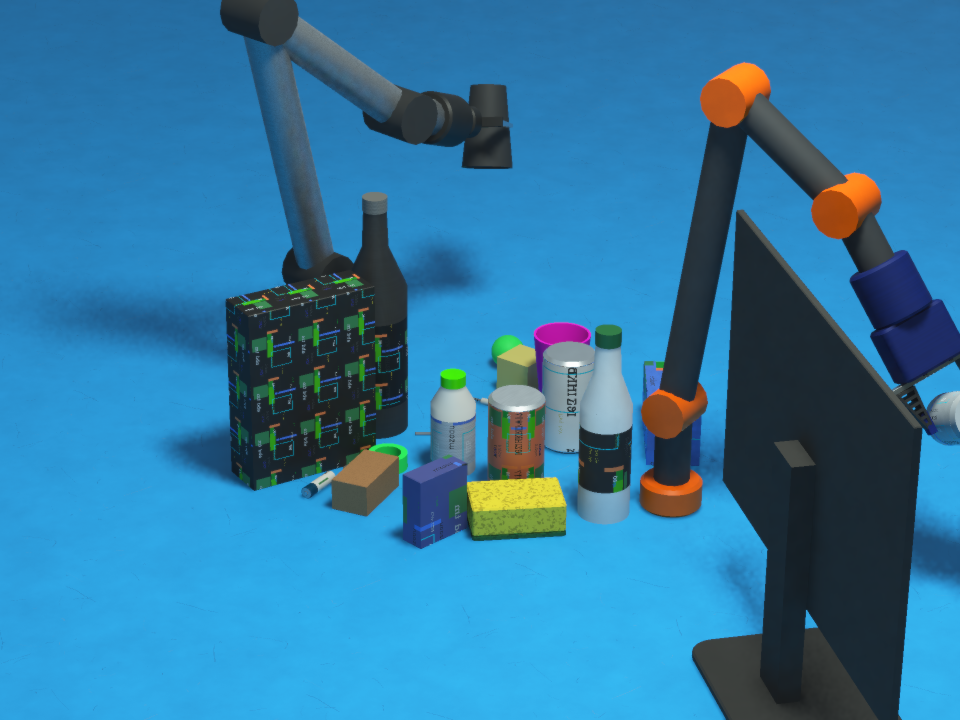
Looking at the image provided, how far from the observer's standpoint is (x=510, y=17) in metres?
4.800

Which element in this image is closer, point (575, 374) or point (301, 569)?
point (301, 569)

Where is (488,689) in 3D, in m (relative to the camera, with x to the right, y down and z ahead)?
(0.009, 0.338, 2.812)

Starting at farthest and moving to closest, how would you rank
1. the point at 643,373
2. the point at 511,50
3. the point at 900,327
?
the point at 511,50
the point at 643,373
the point at 900,327

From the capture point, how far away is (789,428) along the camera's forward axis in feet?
8.982

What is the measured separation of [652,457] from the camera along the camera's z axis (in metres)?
3.261

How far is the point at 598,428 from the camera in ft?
10.112

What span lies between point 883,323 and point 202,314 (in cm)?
109.6

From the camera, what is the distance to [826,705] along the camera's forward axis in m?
2.771

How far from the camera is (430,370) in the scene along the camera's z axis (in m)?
3.499

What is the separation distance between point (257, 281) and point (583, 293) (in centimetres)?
44.7

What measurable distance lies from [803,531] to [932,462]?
62.9 cm

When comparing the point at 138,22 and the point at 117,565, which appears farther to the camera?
the point at 138,22

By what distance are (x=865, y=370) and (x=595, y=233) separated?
1.435m

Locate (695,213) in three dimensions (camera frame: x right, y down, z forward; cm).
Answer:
(23.5, -16.0, 299.2)

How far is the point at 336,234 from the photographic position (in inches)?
153.68

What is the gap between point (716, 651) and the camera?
112.75 inches
